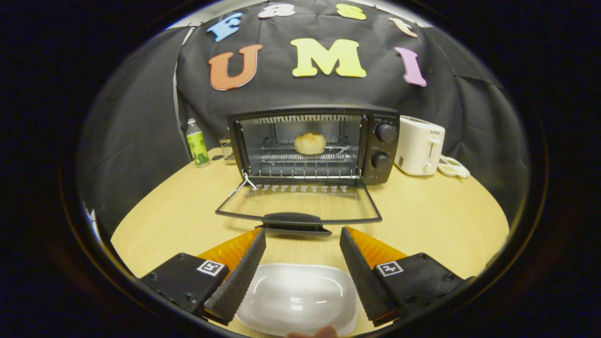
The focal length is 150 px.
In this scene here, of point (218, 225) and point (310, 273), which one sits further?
point (218, 225)

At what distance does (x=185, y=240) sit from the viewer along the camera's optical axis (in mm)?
192

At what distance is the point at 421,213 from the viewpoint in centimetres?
22.9

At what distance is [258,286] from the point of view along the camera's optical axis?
0.138 metres

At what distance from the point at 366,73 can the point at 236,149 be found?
68.0cm

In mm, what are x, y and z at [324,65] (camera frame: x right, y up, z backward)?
(91, 566, -518)

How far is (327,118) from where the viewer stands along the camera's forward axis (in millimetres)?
250

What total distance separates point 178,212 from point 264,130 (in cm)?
34.0

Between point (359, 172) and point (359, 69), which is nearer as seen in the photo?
point (359, 172)

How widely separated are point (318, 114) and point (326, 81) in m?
0.477

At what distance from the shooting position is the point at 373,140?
0.256m

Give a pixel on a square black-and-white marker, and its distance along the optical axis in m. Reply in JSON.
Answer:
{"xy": [210, 267], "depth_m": 0.060}

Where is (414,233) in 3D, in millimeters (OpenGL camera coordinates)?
(187, -112, -192)

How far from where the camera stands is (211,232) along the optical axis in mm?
220

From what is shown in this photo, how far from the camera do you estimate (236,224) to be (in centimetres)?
24.2

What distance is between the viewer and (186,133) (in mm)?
680

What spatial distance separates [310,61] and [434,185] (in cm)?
73.6

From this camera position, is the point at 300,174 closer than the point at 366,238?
No
